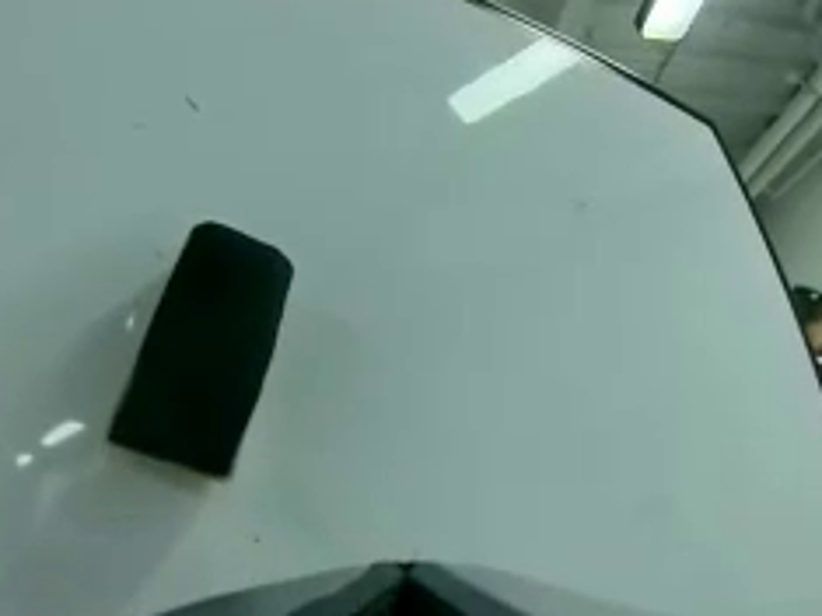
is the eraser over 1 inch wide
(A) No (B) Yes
(B)

